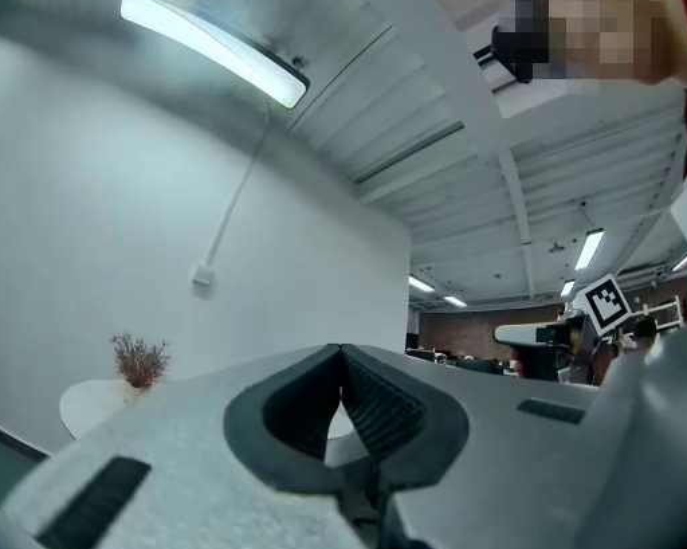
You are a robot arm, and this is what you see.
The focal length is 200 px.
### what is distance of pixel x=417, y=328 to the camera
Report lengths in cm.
about 579.2 centimeters

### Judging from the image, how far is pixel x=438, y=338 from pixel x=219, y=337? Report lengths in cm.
about 592.4 centimeters

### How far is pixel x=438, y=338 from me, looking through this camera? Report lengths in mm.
about 5594 millimeters

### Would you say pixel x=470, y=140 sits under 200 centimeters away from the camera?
yes

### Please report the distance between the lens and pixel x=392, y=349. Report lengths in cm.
about 201.8 centimeters

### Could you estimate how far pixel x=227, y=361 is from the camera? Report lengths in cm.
about 101.6 centimeters

